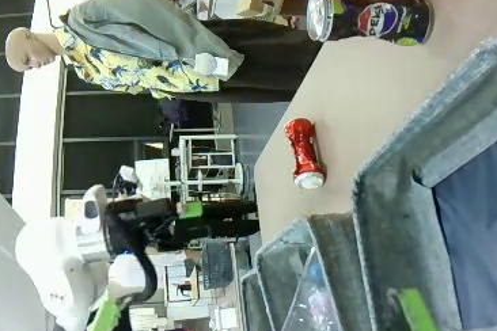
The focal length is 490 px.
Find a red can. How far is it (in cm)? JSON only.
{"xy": [310, 175], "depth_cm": 83.5}
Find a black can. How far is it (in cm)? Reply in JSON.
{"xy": [397, 18], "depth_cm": 49.4}
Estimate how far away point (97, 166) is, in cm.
561.0
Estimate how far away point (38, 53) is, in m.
1.66
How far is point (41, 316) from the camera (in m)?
4.85
